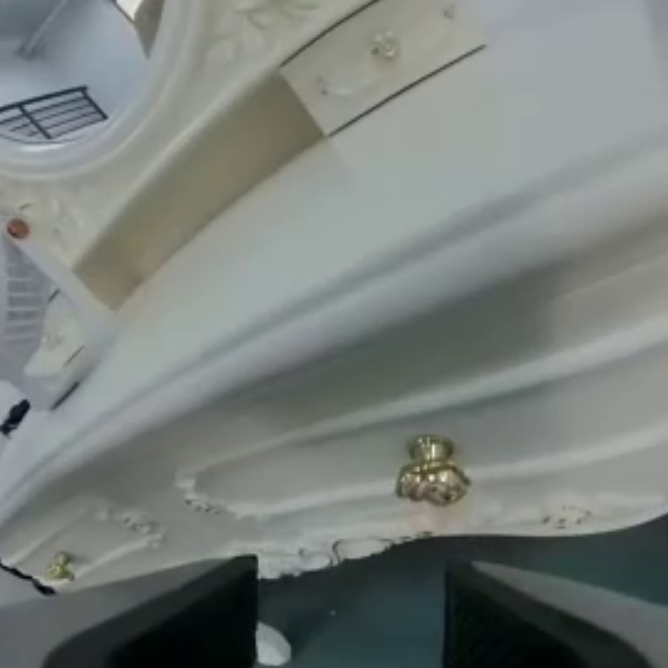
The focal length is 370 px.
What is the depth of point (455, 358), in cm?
11.5
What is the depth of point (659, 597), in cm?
50.4
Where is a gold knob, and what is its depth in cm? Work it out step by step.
Position in the image: (428, 478)
Opposite edges: (411, 464), (469, 479)
Span in the image = √((469 − 411)² + (479 − 464)²) = 60 px
Actual span ≈ 2.4 cm
Distance from the camera = focal length × actual span ÷ span in the image = 370 × 2.4 ÷ 60 = 14.8 cm
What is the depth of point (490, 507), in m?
0.203
